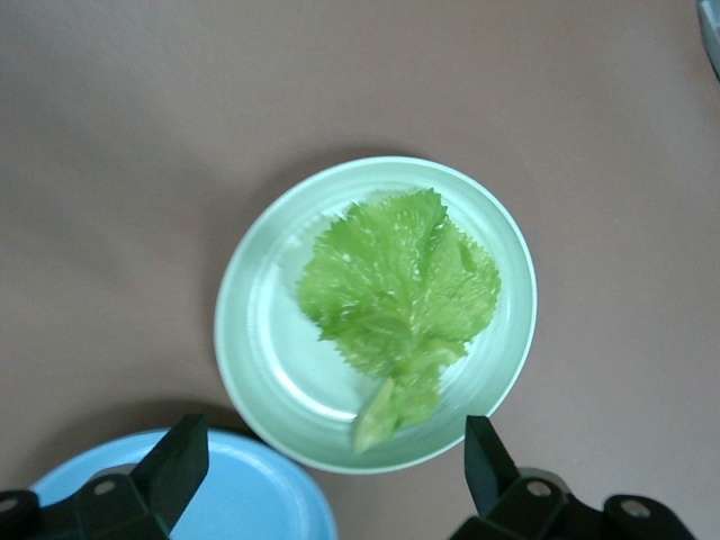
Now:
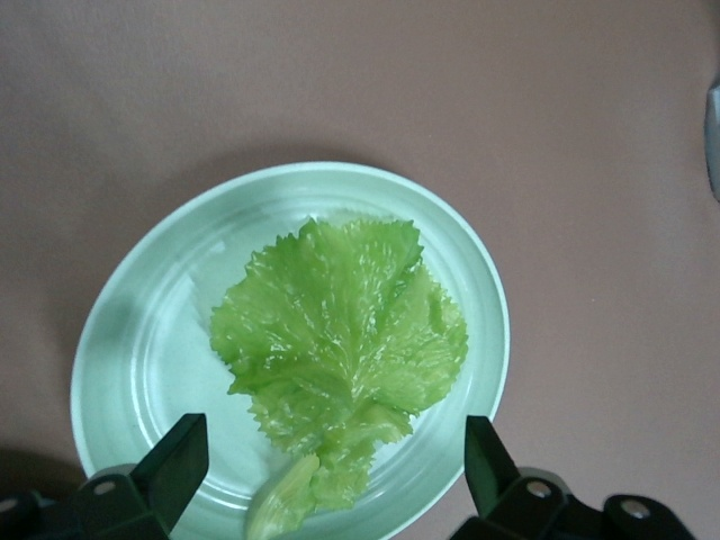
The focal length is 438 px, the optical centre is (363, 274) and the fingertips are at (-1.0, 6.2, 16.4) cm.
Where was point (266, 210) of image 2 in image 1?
[320, 205]
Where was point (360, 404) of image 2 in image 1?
[420, 338]
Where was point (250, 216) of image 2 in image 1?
[309, 212]
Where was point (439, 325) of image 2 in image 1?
[471, 266]
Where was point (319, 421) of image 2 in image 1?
[388, 351]
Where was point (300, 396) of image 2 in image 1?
[370, 335]
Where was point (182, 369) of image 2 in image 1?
[284, 331]
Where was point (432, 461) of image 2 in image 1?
[489, 377]
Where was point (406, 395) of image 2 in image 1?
[456, 325]
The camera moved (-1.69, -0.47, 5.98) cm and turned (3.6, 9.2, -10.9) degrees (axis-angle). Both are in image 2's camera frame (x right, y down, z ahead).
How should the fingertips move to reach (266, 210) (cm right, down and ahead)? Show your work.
In image 1: (320, 205)
Lens distortion: small
Without the rotation = (320, 205) rotated by (-3.6, -9.2, 10.9) degrees = (260, 218)
Parallax in y = 218 − 210 = 8 px, too small to triangulate
Estimated depth ≈ 18.1 cm
Right of the camera = (x − centre x) × depth ÷ focal length = (266 − 363) × 18.1 ÷ 438 = -4.0 cm
Down from the camera = (y − centre y) × depth ÷ focal length = (210 − 274) × 18.1 ÷ 438 = -2.6 cm
Offset = (right, down, depth) − fingertips = (-4.0, -2.6, 18.1) − (-1.0, 6.2, 16.4) = (-3.0, -8.8, 1.7) cm
Between the fingers? no
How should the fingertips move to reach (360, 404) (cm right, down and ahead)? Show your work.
In image 1: (420, 338)
Lens distortion: small
Without the rotation = (420, 338) rotated by (-3.6, -9.2, 10.9) degrees = (334, 369)
Parallax in y = 369 − 404 = -35 px
Pixels from centre = 369 − 274 = 95 px
Depth = (focal length × move down − pixels from centre × move ahead) ÷ parallax = (438 × (-0.47) − 95 × 5.98) ÷ (-35) = (-205.86 − 568.1) ÷ (-35) = -773.96 ÷ (-35) = 22.1 cm
Right of the camera = (x − centre x) × depth ÷ focal length = (360 − 363) × 22.1 ÷ 438 = -0.2 cm
Down from the camera = (y − centre y) × depth ÷ focal length = (404 − 274) × 22.1 ÷ 438 = 6.6 cm
Offset = (right, down, depth) − fingertips = (-0.2, 6.6, 22.1) − (-1.0, 6.2, 16.4) = (0.8, 0.4, 5.7) cm
Between the fingers? no
